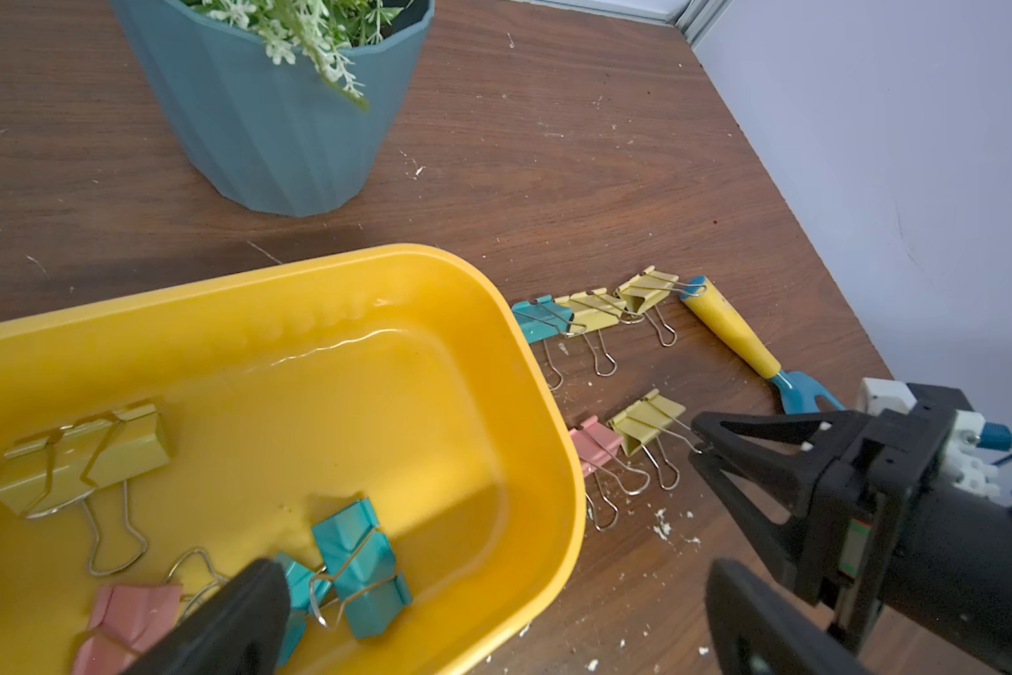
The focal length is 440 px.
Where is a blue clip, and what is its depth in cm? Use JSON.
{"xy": [354, 544], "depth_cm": 20.0}
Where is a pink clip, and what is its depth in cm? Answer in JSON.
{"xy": [133, 612], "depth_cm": 16.5}
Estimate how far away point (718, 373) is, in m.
0.358
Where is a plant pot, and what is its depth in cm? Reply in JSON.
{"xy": [276, 136], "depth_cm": 19.5}
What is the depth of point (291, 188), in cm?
23.3
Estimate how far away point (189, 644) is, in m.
0.066
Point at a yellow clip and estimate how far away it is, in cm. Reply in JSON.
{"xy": [89, 455], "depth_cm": 17.4}
